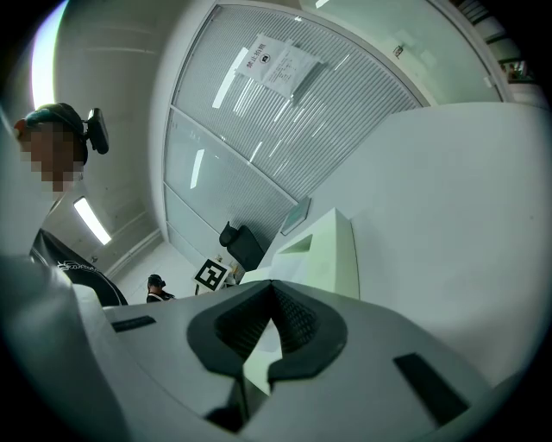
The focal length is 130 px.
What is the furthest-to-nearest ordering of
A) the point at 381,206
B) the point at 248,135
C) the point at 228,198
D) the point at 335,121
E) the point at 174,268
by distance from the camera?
the point at 174,268 → the point at 228,198 → the point at 248,135 → the point at 335,121 → the point at 381,206

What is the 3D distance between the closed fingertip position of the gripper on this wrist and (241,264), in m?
1.566

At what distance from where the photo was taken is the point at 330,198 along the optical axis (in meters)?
0.508

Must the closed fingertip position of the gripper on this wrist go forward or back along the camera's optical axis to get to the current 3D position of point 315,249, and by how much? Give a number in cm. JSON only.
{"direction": "forward", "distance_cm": 11.8}

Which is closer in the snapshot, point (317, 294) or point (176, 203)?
point (317, 294)

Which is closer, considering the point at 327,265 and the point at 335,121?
the point at 327,265

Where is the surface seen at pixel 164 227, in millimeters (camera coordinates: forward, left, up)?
(2689, 2763, -234)

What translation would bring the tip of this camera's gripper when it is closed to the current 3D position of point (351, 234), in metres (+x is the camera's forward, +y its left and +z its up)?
(0.133, -0.161, 0.020)

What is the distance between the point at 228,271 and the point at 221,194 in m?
1.226

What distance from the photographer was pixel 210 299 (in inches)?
2.77

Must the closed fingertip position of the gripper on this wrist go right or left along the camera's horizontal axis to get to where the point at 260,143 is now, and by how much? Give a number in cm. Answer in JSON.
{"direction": "left", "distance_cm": 10.3}

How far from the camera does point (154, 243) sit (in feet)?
9.739

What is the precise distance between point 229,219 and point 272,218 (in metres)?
0.565

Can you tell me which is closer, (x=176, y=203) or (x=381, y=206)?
(x=381, y=206)

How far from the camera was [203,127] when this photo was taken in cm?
95.5

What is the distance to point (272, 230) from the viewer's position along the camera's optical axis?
1.324 meters

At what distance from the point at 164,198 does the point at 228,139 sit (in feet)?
6.314

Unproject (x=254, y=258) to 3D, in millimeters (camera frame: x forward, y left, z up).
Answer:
(1351, 214, -432)

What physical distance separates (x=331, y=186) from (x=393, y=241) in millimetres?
487

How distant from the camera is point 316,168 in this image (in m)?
0.843

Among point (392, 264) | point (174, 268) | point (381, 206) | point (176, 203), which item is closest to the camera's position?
point (392, 264)

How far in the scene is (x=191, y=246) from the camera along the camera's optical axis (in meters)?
2.514

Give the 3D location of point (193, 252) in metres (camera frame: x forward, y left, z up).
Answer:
(2.650, 1.852, -0.785)

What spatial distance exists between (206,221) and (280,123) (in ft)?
5.100

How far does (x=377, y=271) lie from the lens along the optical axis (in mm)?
149

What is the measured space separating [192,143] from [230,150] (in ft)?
1.752

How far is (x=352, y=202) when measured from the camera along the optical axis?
340 mm
